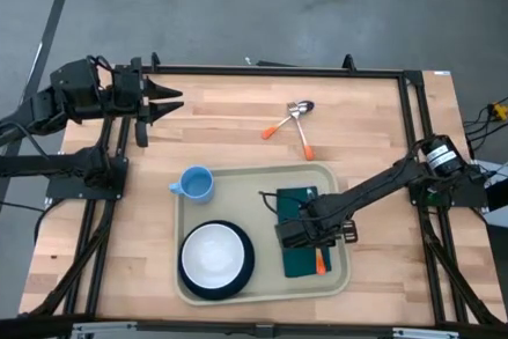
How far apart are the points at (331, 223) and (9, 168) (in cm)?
69.8
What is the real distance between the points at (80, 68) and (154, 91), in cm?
15.1
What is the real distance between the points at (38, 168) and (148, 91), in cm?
33.5
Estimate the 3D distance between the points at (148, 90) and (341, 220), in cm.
46.2
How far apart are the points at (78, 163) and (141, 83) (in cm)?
30.8
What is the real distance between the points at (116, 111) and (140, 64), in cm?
10.8
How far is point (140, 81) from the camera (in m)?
0.749
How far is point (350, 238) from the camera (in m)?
0.884
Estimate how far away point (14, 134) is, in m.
0.689
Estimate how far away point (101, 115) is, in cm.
70.7
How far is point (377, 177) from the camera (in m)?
0.695
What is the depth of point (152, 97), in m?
0.770
